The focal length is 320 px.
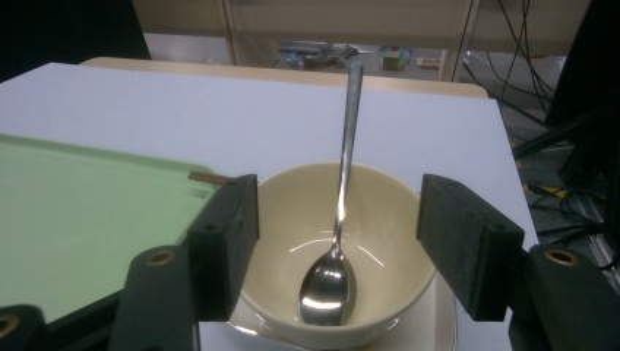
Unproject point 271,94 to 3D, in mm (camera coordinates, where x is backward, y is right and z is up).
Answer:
(-447, -53, 114)

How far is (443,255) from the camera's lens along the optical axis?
0.284 feet

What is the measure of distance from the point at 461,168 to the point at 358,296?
16.8cm

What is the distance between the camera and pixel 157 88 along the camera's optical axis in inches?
19.40

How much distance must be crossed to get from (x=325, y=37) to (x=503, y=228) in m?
1.759

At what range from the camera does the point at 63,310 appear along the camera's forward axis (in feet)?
0.712

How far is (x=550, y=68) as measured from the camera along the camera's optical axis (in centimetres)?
178.9

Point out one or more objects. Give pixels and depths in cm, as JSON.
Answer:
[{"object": "metal spoon", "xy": [337, 242], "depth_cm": 22.3}]

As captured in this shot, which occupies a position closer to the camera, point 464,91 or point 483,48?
point 464,91

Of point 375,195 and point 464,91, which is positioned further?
point 464,91

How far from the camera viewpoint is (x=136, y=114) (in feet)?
1.429

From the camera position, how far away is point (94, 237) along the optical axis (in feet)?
0.873

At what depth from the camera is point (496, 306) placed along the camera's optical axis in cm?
7.2

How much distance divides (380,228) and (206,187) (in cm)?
16.8

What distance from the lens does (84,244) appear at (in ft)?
0.858

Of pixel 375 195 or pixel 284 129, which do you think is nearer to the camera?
pixel 375 195

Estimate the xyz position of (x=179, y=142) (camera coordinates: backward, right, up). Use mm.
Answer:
(-372, -153, 39)

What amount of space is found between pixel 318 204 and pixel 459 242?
0.523ft
